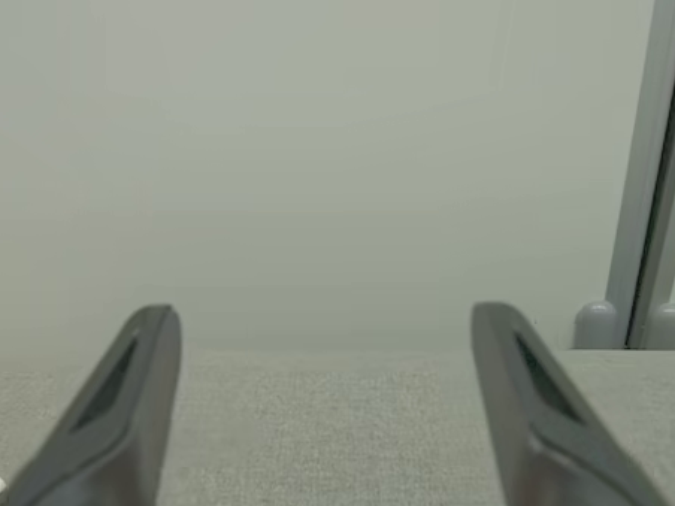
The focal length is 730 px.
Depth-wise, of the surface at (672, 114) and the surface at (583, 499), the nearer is the surface at (583, 499).
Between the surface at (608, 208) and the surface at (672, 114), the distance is 4.1 in.
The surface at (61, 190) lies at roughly 28.9 in from the camera.
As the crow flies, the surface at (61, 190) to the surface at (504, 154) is 17.1 in.
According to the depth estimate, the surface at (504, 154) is 27.5 in from the camera.
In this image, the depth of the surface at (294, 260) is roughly 29.6 in.
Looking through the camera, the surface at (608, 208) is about 28.2 in away.
